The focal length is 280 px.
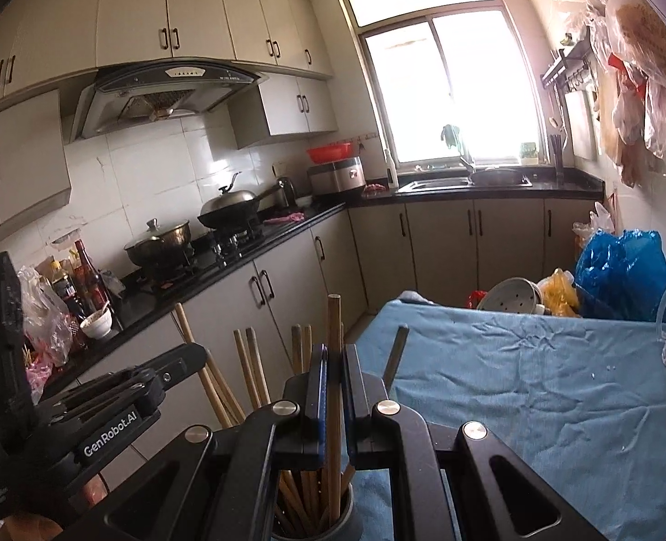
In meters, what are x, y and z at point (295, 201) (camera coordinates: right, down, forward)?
(-0.238, -0.445, 1.757)

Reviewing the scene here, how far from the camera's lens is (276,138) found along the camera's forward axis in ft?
5.21

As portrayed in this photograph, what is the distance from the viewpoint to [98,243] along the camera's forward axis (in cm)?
94.1

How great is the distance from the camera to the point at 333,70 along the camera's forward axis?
1.75m

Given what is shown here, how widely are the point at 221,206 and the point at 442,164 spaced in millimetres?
1488

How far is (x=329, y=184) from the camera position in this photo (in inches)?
61.79

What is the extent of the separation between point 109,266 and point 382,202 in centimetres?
142.4

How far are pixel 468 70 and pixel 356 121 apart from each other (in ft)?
3.02

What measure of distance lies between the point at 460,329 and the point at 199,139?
1.58m

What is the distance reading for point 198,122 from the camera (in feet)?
4.37

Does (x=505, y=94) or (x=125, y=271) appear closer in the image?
(x=125, y=271)

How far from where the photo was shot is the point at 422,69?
60.45 inches

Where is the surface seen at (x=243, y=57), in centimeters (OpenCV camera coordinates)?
(-45.6, -111.2, 109.5)

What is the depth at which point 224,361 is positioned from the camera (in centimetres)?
95.1

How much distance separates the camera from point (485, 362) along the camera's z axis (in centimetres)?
36.9

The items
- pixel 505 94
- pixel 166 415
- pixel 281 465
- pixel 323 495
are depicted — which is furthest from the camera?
pixel 505 94

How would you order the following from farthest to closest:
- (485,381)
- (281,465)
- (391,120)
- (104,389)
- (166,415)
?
(391,120) → (166,415) → (485,381) → (104,389) → (281,465)

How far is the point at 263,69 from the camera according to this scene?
128.2cm

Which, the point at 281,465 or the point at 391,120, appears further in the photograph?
the point at 391,120

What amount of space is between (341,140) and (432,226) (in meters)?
1.08

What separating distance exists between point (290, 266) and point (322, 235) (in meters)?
0.28

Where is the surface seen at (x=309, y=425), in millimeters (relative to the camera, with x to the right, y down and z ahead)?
(-7, 45, 74)

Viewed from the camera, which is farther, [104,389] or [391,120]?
[391,120]
